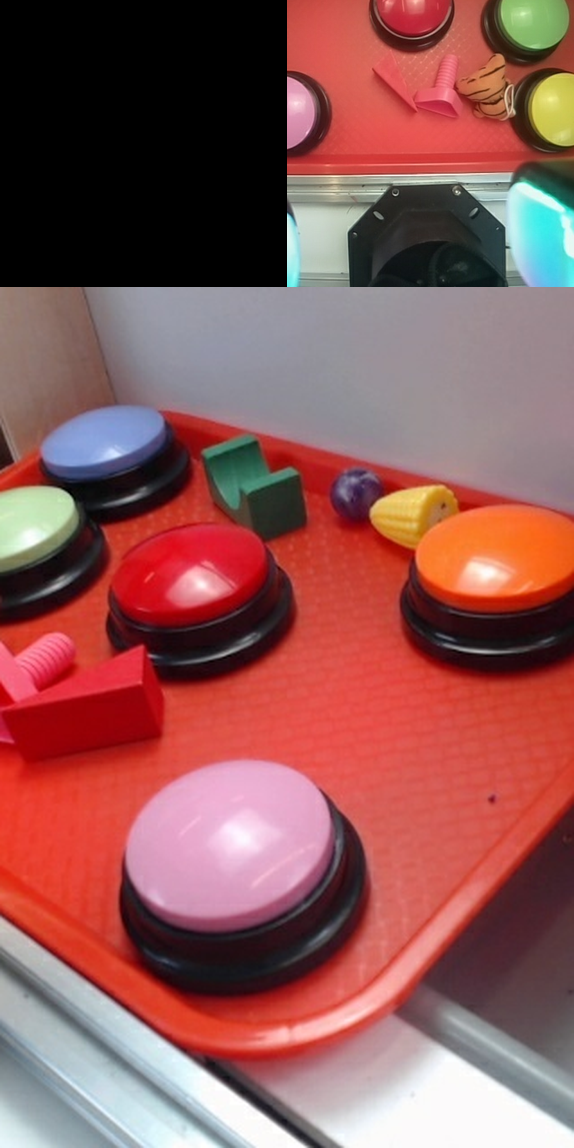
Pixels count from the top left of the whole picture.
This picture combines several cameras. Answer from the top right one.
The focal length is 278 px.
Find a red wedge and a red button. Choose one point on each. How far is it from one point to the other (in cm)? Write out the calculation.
Red wedge: at (396, 81), depth ≈ 25.9 cm
Red button: at (412, 1), depth ≈ 25.6 cm
Gap across the image ≈ 7.6 cm
Depth gap = 25.9 - 25.6 = 0.3 cm
Distance = √(gap across the image² + depth gap²) = √(7.6² + 0.3²) = 7.6 cm
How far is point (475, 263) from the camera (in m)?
0.195
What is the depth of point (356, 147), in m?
0.286
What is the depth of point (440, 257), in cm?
19.0
